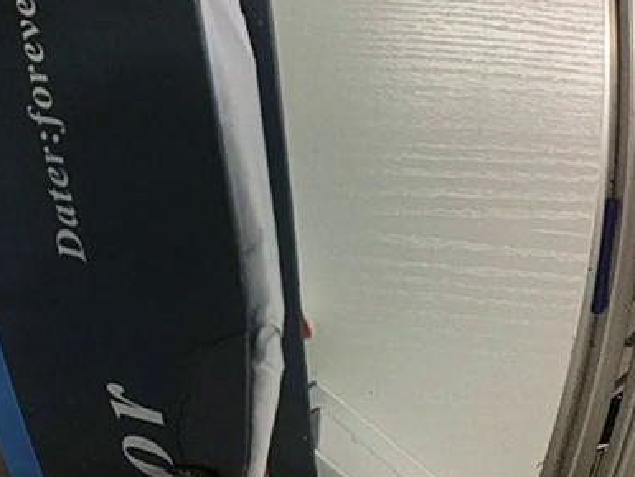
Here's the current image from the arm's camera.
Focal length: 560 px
Could you check which is nearer to the camera, the point at column 401, row 256 or the point at column 10, row 180?
the point at column 10, row 180
What's the camera's distance to the point at column 43, row 121?
7.8 centimetres
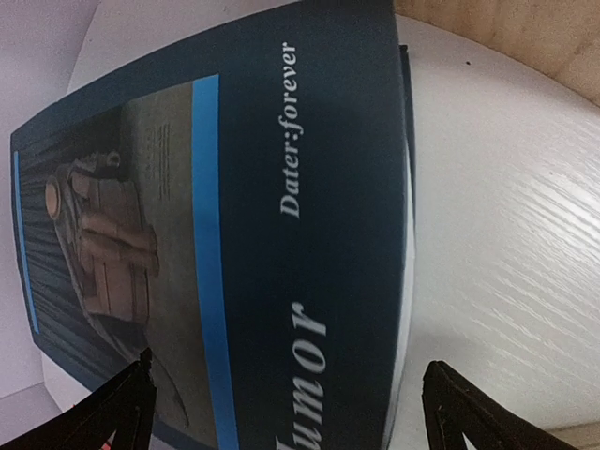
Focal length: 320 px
Could you check which is nearer to the camera, the point at column 172, row 367 or the point at column 539, row 89?
the point at column 539, row 89
What's the camera's distance to the point at column 412, row 343?
10.8 centimetres
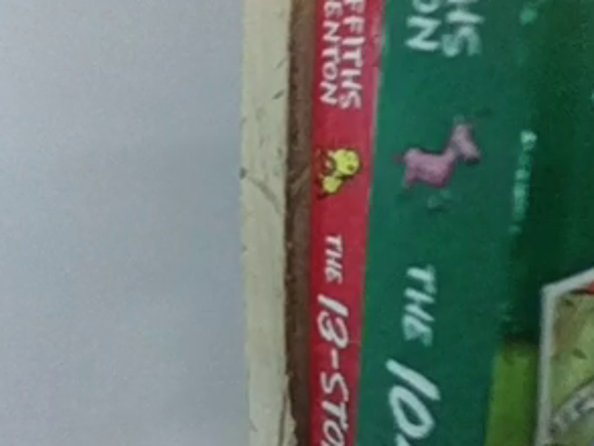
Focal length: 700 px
Could you check which is nearer to the camera, the point at column 481, row 7 or the point at column 146, row 347?
the point at column 481, row 7
What's the camera's distance to the point at column 183, row 398?
36.6 centimetres
